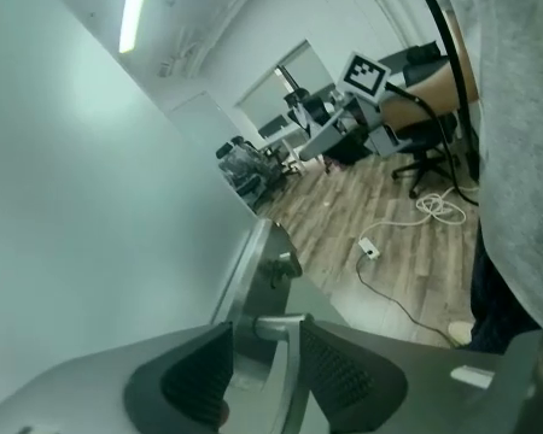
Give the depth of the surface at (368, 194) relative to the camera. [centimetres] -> 161.4 centimetres
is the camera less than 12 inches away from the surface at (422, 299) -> no
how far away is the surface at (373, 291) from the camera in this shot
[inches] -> 38.1 inches
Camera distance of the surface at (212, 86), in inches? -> 126.0 inches
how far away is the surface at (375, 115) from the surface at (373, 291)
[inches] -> 41.8 inches
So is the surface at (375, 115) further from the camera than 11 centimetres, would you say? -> yes
